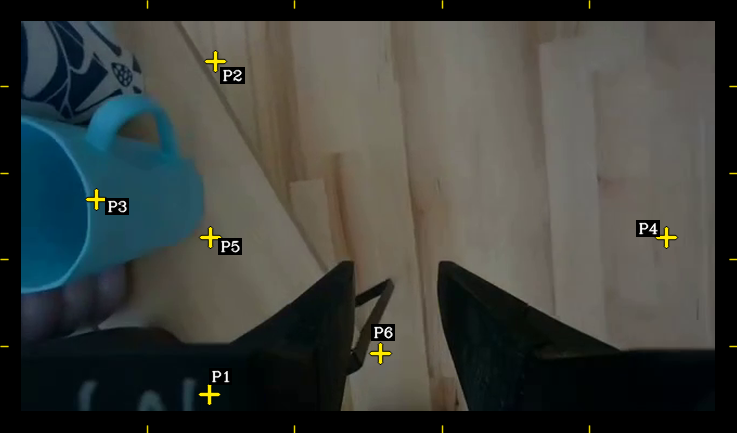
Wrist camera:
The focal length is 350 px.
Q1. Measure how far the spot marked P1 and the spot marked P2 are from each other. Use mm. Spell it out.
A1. four hundred forty-one millimetres

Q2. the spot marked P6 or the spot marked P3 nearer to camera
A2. the spot marked P3

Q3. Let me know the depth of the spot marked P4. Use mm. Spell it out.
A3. three hundred forty-three millimetres

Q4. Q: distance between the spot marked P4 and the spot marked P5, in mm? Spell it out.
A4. four hundred twenty millimetres

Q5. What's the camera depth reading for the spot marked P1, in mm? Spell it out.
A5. thirty-five millimetres

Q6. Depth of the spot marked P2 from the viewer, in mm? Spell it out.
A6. three hundred ninety-five millimetres

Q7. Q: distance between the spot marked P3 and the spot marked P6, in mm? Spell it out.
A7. three hundred twenty-one millimetres

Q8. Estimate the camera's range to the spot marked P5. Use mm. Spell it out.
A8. two hundred fifty-nine millimetres

